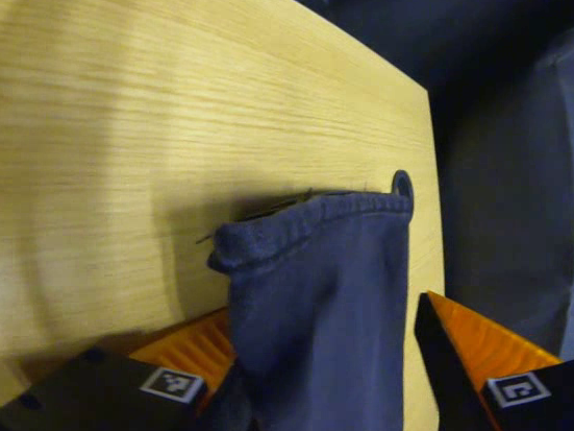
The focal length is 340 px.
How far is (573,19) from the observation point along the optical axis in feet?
0.719

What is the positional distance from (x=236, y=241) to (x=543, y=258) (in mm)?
373

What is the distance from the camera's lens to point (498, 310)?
35.4cm

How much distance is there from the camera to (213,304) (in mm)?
133

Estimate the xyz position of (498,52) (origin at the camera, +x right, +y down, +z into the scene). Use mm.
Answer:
(251, -222, 300)

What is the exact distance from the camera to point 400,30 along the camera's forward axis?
0.374 meters

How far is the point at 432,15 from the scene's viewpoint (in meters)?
0.340

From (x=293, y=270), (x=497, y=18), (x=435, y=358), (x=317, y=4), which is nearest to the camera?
(x=435, y=358)

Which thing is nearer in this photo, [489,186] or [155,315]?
[155,315]

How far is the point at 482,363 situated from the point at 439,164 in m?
0.348

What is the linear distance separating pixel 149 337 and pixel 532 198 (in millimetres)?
387

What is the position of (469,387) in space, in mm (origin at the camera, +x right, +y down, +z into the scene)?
(44, 55, 69)

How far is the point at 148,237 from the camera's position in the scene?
0.371 ft

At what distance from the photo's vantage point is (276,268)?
126 millimetres

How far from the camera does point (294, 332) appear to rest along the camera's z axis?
12.8 cm

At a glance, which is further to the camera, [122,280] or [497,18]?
[497,18]

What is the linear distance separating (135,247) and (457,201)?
0.365m
